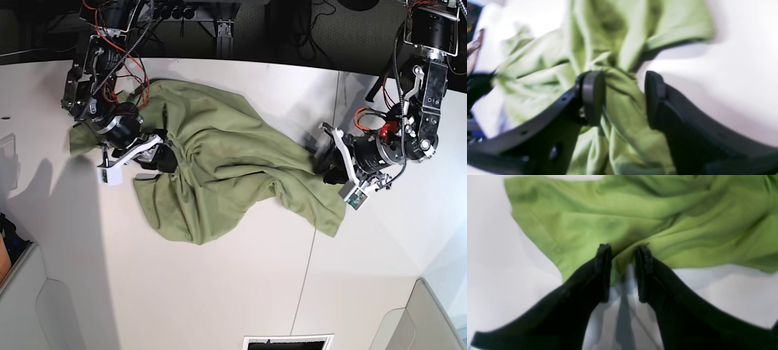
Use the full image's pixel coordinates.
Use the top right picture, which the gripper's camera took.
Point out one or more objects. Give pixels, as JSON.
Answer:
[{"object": "t-shirt", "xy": [622, 114]}]

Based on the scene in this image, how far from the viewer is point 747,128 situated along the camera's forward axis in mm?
79
